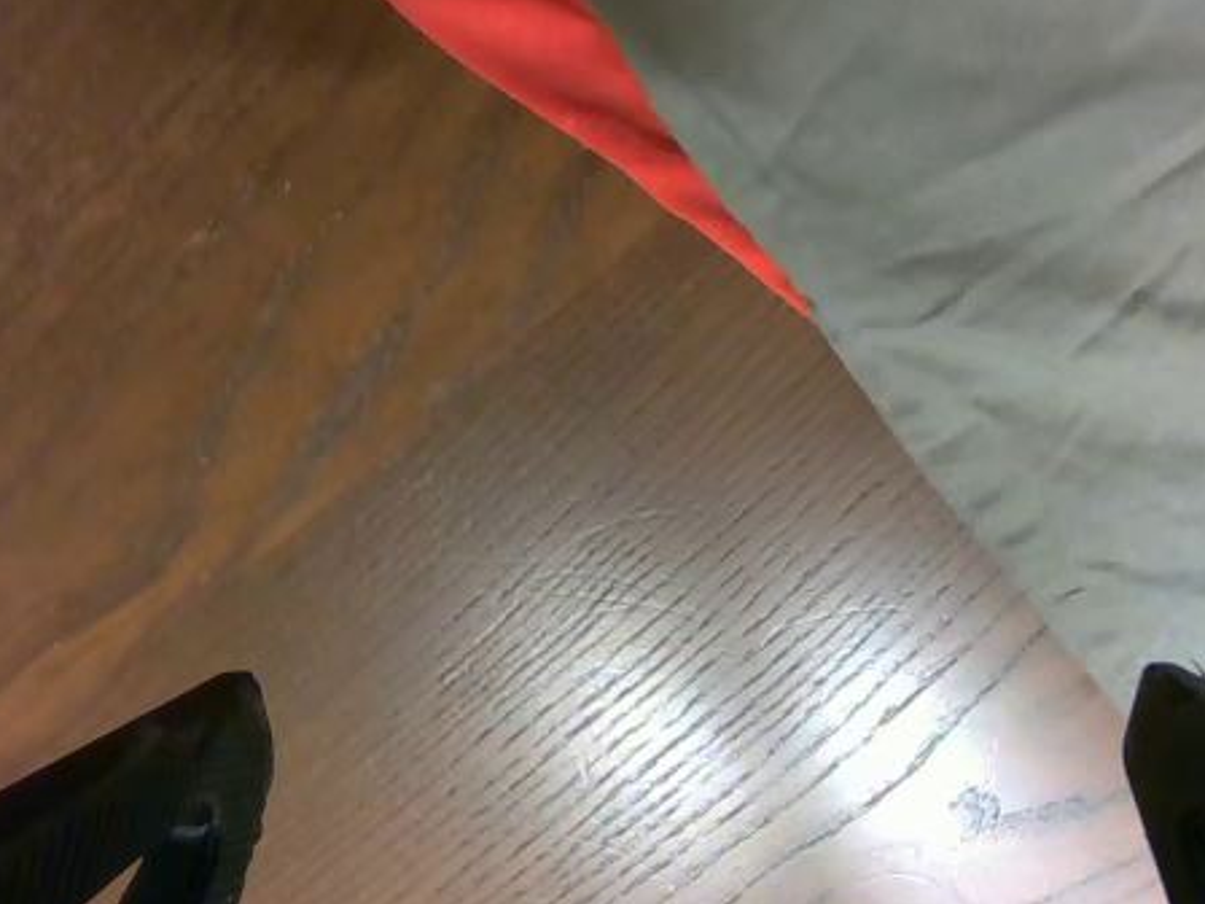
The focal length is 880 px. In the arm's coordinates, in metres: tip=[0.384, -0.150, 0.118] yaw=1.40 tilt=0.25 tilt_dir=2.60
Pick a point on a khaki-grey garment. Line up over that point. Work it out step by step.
Khaki-grey garment: pixel (1139, 178)
Going straight down, the gripper lands at: (646, 464)
Error right in the image ≈ 0.108 m
Error up in the image ≈ 0.068 m
Image right, in the arm's axes = (cos(yaw), sin(yaw)) = (cos(1.40), sin(1.40)) = (0.170, 0.985)
Image up, in the arm's axes = (-sin(yaw), cos(yaw)) = (-0.985, 0.170)
Move = error right * image right + error up * image up = 0.108 * (0.170, 0.985) + 0.068 * (-0.985, 0.170) = (-0.049, 0.118) m
Goal = tip + move = (0.384, -0.150) + (-0.049, 0.118) = (0.335, -0.032) m
Length of the move = sqrt((-0.049)^2 + 0.118^2) = 0.128 m
Lined up before the move (within 0.02 m)? 0.128 >= 0.02, so no
